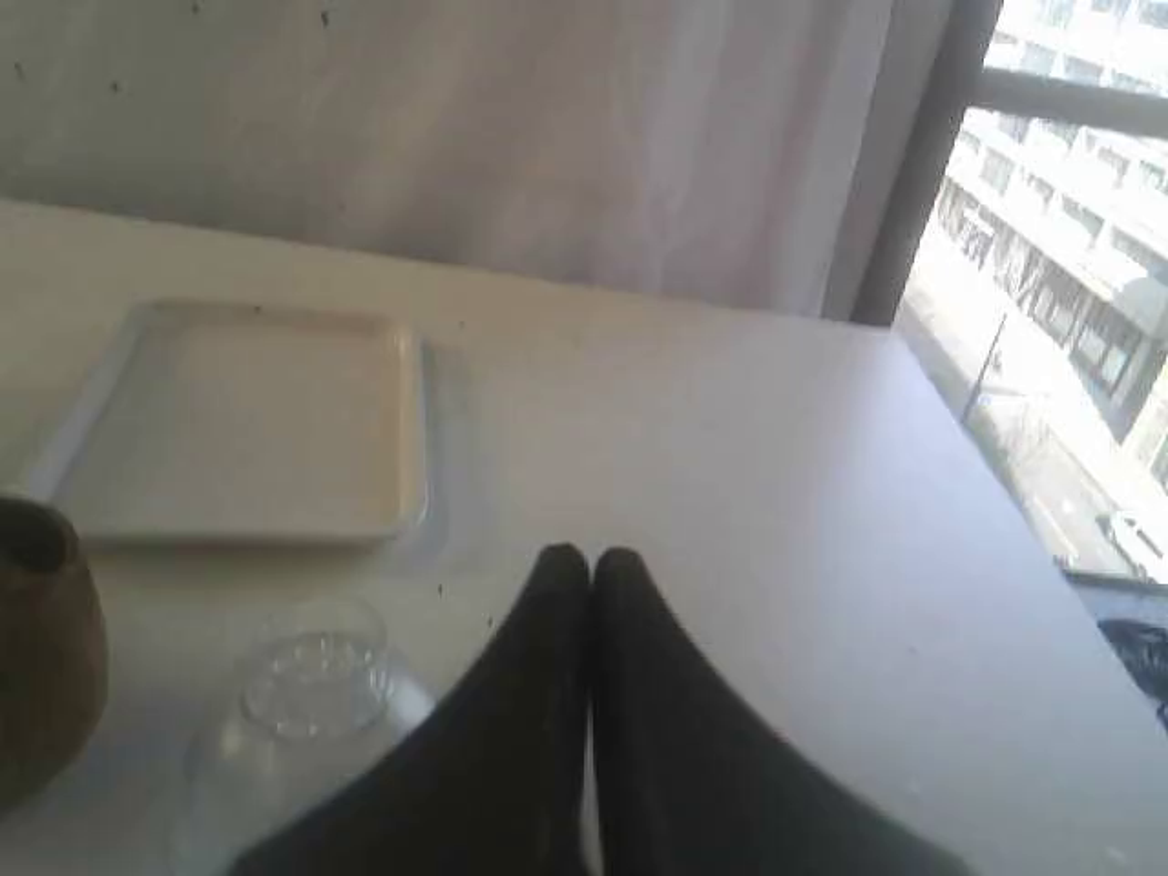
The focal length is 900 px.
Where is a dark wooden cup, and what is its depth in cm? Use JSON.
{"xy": [39, 637], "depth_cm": 26.9}
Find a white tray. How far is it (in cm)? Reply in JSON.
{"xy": [249, 420], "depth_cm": 50.2}
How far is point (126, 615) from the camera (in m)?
0.363
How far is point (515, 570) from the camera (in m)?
0.421
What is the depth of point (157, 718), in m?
0.322
